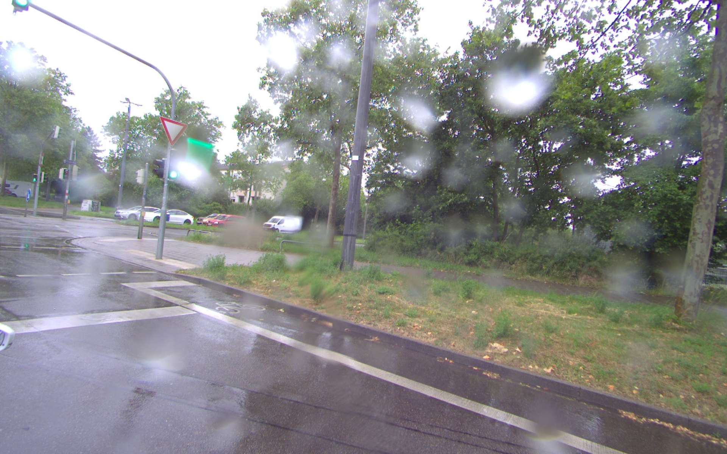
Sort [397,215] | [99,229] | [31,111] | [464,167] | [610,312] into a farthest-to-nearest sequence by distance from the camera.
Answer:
[31,111]
[397,215]
[99,229]
[464,167]
[610,312]

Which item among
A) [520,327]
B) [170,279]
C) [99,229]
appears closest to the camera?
[520,327]

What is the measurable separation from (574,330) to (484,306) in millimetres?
1642

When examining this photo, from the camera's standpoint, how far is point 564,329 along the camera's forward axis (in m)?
6.22

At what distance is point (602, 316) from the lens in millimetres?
7088

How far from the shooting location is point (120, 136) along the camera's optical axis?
37.5 metres

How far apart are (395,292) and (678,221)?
1042 cm

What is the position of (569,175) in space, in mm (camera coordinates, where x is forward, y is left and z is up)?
(15224, -8339, 2428)

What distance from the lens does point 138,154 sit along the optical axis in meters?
39.3

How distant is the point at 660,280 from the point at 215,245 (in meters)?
17.6

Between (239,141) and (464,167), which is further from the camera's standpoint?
(239,141)

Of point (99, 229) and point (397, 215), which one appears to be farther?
point (397, 215)

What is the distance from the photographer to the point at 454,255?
16311mm

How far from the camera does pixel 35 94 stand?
38692mm

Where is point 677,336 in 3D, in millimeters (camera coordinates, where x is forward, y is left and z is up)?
(6158, -5144, -1574)

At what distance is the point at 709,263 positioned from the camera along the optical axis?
20.8 feet

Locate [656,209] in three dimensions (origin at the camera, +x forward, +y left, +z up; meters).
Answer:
(12.34, -9.63, 0.89)

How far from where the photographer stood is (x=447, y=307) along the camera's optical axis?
7156 mm

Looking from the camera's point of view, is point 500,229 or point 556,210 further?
point 500,229

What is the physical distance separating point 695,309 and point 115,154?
150 ft

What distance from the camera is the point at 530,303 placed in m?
7.79

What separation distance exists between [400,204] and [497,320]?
1004 inches

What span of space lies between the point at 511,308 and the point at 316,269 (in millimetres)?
4290
